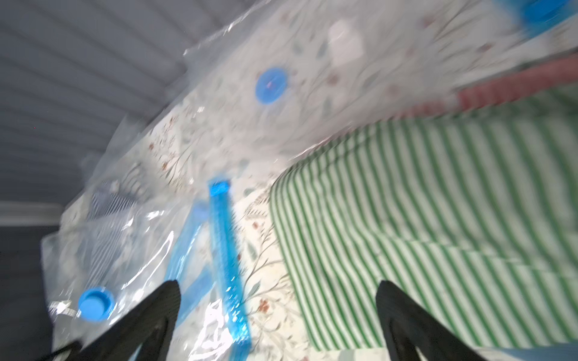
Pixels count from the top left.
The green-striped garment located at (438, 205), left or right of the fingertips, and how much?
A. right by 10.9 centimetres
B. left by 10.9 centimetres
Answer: A. right by 10.9 centimetres
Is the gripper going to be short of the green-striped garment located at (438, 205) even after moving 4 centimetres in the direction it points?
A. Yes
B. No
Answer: A. Yes
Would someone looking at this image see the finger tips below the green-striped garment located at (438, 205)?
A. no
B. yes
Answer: B. yes
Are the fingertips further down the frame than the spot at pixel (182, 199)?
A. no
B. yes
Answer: B. yes
